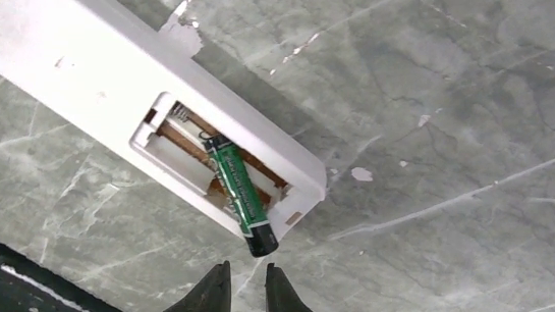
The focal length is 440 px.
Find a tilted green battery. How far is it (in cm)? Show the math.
Pixel: (239, 195)
Endpoints: (217, 136), (268, 254)
Apparent size = sqrt((268 - 217)^2 + (254 - 136)^2) = 129 px
Physical size ≈ 4.2 cm
Distance = focal length * physical size / apparent size = 440 * 4.2 / 129 = 14.3 cm
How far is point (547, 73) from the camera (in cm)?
14.0
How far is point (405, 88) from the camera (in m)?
0.146
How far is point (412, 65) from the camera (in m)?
0.141
